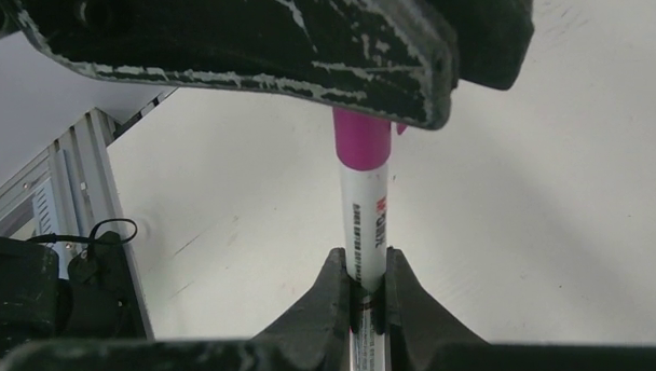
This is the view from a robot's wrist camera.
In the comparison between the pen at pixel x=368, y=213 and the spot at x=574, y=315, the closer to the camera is the pen at pixel x=368, y=213.
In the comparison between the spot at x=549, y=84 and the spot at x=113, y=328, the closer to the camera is the spot at x=549, y=84.
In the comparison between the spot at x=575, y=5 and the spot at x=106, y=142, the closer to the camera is the spot at x=575, y=5.
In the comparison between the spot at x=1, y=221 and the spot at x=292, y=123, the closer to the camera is the spot at x=292, y=123.
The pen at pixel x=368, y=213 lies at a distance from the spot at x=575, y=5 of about 0.38 m.
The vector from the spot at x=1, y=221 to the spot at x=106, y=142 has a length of 0.18 m.
